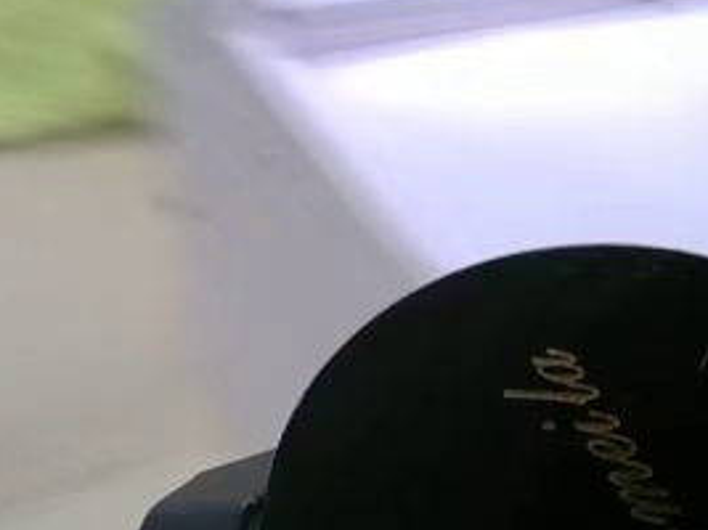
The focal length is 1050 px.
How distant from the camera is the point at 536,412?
7.4 centimetres

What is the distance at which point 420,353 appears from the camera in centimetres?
7.9

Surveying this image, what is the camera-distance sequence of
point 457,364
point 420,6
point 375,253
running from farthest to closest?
point 420,6, point 375,253, point 457,364

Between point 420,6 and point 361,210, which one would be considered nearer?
point 361,210

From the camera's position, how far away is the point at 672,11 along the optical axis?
235 millimetres

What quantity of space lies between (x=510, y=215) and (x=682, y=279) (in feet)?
0.251

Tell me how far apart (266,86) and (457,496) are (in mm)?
139

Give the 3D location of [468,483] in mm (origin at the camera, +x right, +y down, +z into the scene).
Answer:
(8, 15, 71)

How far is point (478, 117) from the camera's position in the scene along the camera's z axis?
0.628ft

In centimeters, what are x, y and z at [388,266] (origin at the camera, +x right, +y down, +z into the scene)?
(0.5, 0.0, 15.6)

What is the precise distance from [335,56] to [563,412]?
0.501 ft

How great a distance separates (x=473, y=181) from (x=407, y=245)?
0.023 m

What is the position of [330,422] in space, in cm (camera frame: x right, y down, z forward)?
(-0.2, 1.1, 7.6)

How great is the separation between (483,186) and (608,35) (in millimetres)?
76

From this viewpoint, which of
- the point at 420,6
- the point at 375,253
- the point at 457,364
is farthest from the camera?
the point at 420,6

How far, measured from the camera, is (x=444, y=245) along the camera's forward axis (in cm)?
15.1

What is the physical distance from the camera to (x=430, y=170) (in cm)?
17.3

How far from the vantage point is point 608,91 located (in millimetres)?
200

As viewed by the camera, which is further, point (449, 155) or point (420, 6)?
point (420, 6)

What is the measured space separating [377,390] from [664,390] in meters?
0.021

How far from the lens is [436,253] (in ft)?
0.487

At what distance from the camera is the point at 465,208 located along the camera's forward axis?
0.161 m
